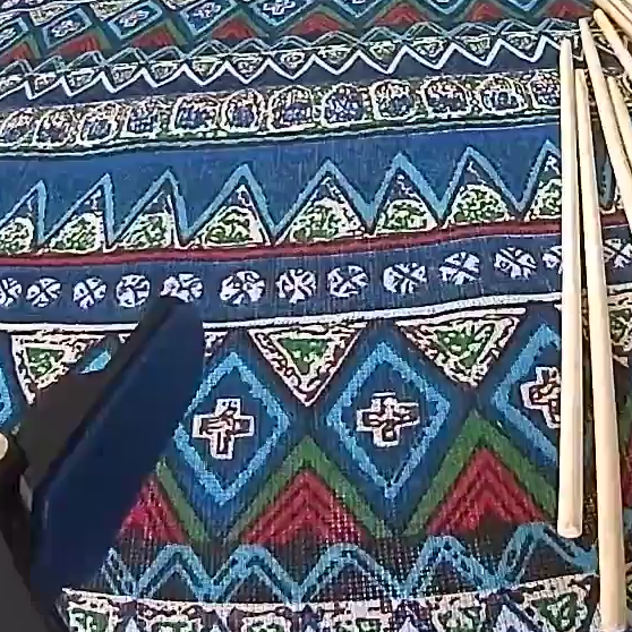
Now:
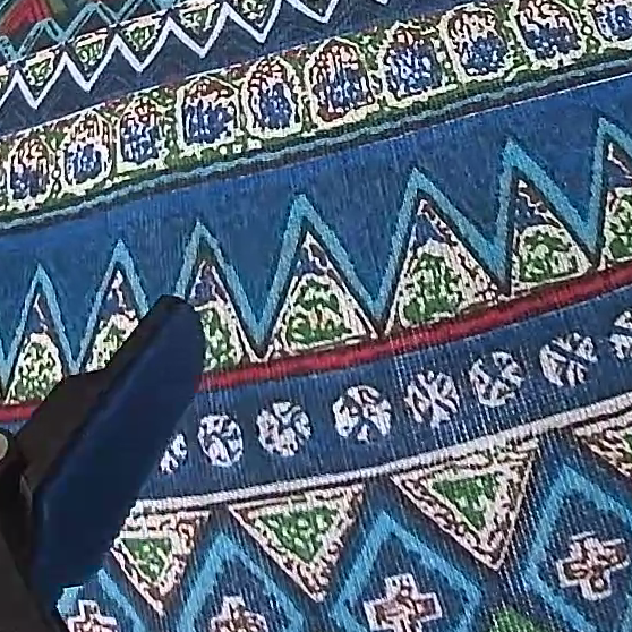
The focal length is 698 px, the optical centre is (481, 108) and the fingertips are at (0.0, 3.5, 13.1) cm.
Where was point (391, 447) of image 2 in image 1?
[255, 311]
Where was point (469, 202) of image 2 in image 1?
[360, 182]
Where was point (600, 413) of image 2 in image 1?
[420, 314]
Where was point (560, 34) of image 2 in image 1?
[453, 101]
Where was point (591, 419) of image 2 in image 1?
[412, 316]
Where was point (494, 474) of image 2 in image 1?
[326, 339]
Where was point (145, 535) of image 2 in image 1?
[45, 346]
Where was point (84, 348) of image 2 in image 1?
[54, 229]
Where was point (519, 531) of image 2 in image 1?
[334, 382]
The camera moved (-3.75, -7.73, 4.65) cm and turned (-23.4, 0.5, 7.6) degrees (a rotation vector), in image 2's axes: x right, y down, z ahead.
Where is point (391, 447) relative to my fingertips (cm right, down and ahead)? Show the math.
Match in image 1: (255, 311)
Lens distortion: noticeable, but triangulation still works here
With the camera's turn undone = (255, 311) rotated by (23.4, -0.5, -7.6) degrees = (267, 48)
Shift in y = 48 - 447 = -399 px
Pixels from centre = 48 - 108 = -60 px
Depth = (focal length * move down - pixels from centre * move ahead) / shift = (698 * (-7.73) - (-60) * 4.65) / (-399) = (-5395.54 - (-279)) / (-399) = -5116.54 / (-399) = 12.8 cm
Right of the camera: about -1.8 cm
Down from the camera: about 6.8 cm
Offset = (right, down, depth) - fingertips = (-1.8, 6.8, 12.8) - (0.0, 3.5, 13.1) = (-1.8, 3.3, -0.3) cm
Would closing now pinch that exact spot? no
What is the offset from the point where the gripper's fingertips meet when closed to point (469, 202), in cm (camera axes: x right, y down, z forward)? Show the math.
Match in image 1: (360, 182)
Lens distortion: small
With the camera's turn undone = (360, 182) rotated by (23.4, -0.5, -7.6) degrees = (341, -92)
Shift in y = -92 - 202 = -294 px
Pixels from centre = -92 - 108 = -200 px
Depth = (focal length * move down - pixels from centre * move ahead) / shift = (698 * (-7.73) - (-200) * 4.65) / (-294) = (-5395.54 - (-930)) / (-294) = -4465.54 / (-294) = 15.2 cm
Right of the camera = (x - centre x) * depth / focal length = (469 - 481) * 15.2 / 698 = -0.3 cm
Down from the camera = (y - centre y) * depth / focal length = (202 - 108) * 15.2 / 698 = 2.0 cm
Offset = (right, down, depth) - fingertips = (-0.3, 2.0, 15.2) - (0.0, 3.5, 13.1) = (-0.3, -1.5, 2.1) cm
Would closing now pinch that exact spot? no
